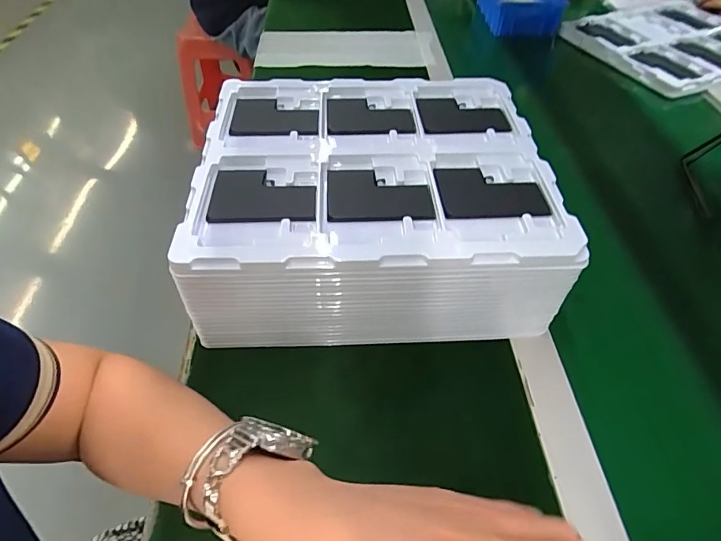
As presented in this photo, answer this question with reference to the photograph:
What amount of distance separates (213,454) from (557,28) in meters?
0.964

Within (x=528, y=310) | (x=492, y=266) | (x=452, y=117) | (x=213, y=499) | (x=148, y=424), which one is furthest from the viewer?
(x=452, y=117)

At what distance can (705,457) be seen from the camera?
48.7 cm

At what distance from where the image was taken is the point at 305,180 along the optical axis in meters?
0.408

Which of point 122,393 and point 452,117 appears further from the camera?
point 452,117

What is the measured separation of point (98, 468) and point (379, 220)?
27.3 cm

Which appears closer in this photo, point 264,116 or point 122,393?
point 122,393

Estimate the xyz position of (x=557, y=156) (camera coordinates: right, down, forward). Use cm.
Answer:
(46.5, -26.9, 106.3)

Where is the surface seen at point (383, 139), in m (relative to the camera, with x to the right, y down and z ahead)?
(0.023, -0.132, 0.452)

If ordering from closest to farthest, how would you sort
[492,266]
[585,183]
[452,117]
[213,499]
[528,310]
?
[213,499]
[492,266]
[528,310]
[452,117]
[585,183]

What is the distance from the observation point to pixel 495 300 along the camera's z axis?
0.375m

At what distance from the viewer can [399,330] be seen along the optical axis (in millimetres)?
401

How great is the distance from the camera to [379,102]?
49.7 centimetres

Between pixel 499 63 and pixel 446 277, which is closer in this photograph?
pixel 446 277

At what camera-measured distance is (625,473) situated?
52.1 cm

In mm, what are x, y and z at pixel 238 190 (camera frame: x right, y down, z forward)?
(-108, -71, 400)

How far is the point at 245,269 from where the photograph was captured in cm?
33.3

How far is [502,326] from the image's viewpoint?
407mm

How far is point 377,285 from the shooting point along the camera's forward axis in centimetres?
35.5

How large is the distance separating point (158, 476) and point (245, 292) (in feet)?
0.459

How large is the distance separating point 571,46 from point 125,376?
962 mm

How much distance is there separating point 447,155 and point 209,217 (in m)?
0.225

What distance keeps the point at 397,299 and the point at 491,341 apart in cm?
11.2
